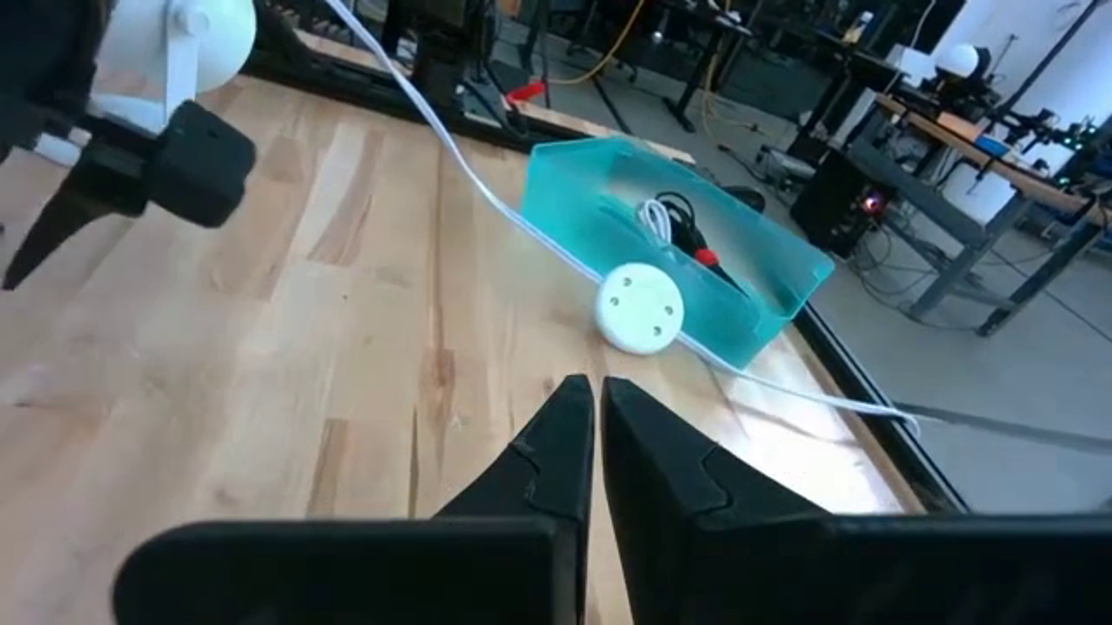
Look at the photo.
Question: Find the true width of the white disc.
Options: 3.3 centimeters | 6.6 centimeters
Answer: 6.6 centimeters

